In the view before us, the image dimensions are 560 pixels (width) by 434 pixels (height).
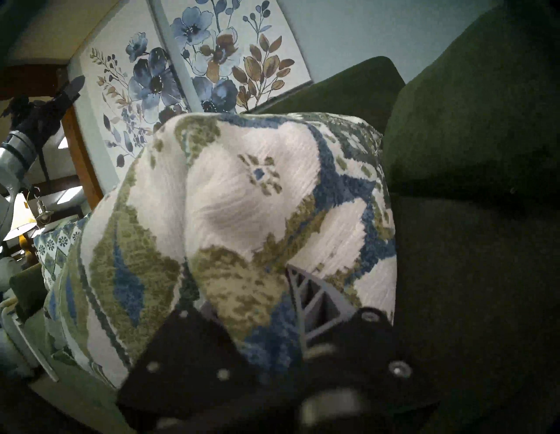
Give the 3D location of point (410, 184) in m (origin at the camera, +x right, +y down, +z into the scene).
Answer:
(0.241, -0.056, 0.362)

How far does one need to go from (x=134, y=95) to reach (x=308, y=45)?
1137 mm

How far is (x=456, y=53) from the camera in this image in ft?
0.769

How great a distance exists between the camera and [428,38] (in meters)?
0.799

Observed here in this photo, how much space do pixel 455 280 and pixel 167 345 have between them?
0.233m

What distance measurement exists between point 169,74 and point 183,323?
1.513 meters

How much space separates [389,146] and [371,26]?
2.915 ft

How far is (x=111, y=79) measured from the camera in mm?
1247

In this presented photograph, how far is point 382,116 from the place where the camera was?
24.58 inches

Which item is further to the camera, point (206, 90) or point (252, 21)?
point (206, 90)

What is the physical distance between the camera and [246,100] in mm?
1095

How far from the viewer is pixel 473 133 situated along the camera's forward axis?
0.193 m

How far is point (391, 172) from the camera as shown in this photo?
1.410ft

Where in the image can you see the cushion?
(242,205)

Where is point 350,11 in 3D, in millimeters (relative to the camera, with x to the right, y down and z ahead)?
(364, -996, 853)

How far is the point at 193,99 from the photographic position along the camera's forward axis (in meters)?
1.184

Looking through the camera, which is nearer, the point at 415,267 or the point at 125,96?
the point at 415,267

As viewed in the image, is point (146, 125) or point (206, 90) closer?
point (206, 90)
